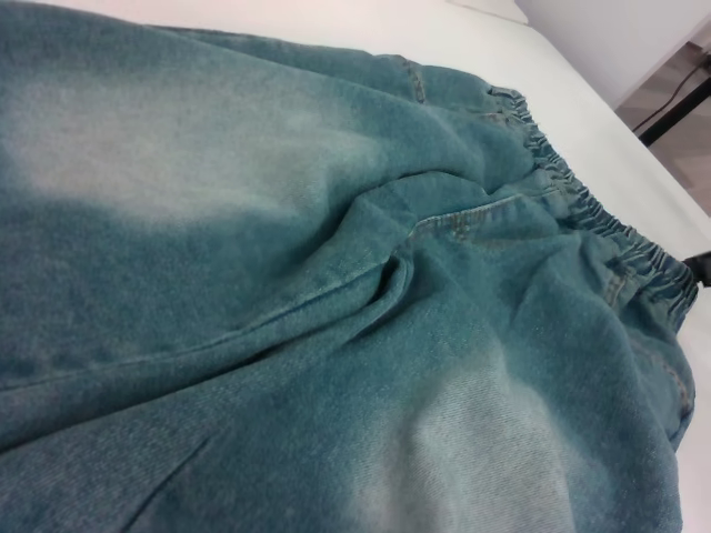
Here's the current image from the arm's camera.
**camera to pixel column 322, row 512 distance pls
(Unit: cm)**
22.3 centimetres

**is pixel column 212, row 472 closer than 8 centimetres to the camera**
no

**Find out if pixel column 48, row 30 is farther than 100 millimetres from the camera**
yes

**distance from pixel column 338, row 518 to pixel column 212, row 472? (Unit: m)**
0.049 metres

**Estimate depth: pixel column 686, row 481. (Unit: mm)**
382 millimetres

